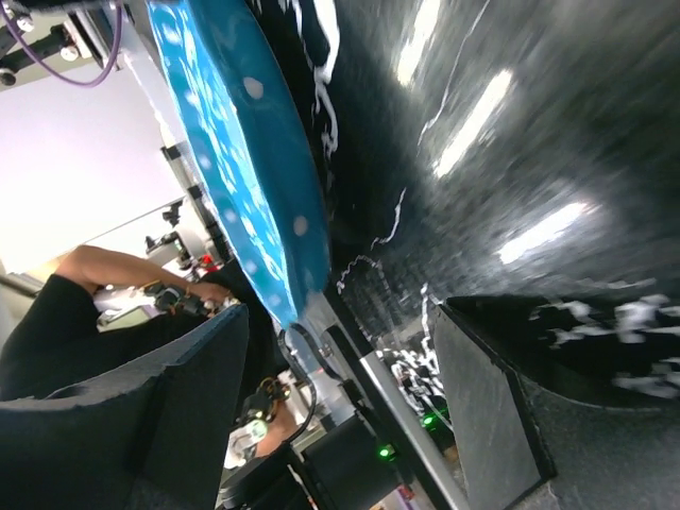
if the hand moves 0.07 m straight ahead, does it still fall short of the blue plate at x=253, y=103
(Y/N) N.
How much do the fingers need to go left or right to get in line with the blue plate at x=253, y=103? 2.9 cm to the left.
